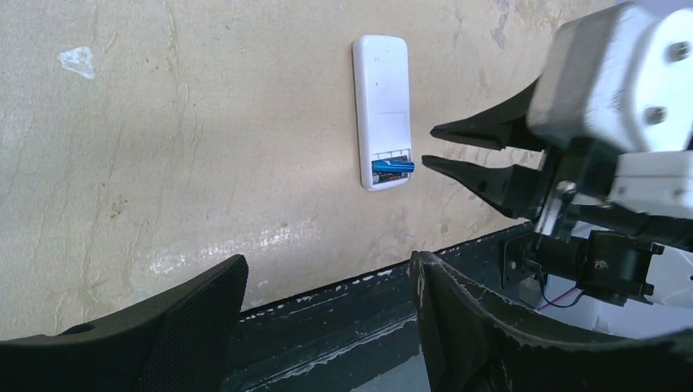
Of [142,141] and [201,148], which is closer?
[142,141]

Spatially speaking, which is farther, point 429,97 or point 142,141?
point 429,97

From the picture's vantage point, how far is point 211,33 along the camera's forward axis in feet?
0.77

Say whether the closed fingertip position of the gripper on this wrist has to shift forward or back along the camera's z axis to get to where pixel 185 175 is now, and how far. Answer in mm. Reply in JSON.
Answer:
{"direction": "forward", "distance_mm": 88}

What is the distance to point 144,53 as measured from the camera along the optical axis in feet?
0.70

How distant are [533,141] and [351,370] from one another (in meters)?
0.26

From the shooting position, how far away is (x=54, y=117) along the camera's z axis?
0.19 metres

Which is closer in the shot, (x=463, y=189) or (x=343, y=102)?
(x=343, y=102)

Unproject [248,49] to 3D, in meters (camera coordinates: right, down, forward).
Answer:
(-0.074, -0.107, 0.250)

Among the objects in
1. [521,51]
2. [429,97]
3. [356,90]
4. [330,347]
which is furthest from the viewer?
[521,51]

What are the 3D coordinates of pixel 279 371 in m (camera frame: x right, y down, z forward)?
(-0.062, 0.146, 0.296)

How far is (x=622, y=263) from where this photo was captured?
41.1 cm

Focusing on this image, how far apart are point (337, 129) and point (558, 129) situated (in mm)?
208

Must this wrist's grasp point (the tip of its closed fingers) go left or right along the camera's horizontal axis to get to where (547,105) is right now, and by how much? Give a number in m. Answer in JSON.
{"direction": "right", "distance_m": 0.074}

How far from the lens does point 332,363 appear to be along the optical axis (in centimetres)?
32.6

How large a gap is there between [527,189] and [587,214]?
1.39 inches

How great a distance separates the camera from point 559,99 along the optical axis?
0.12 metres

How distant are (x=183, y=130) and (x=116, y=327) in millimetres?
185

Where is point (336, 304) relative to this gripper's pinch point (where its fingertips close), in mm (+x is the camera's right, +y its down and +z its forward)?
(-7, 73, 177)

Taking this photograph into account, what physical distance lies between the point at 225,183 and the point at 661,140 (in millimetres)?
237

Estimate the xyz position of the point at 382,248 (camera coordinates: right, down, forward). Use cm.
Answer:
(3.0, 5.0, 35.3)

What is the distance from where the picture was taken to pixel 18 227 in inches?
7.48

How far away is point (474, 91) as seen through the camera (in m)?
0.41

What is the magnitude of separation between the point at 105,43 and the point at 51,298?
0.498ft

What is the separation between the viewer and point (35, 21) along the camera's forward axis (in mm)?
183

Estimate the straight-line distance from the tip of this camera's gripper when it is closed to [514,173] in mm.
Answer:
97

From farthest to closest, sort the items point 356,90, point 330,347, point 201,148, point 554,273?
point 554,273 → point 330,347 → point 356,90 → point 201,148
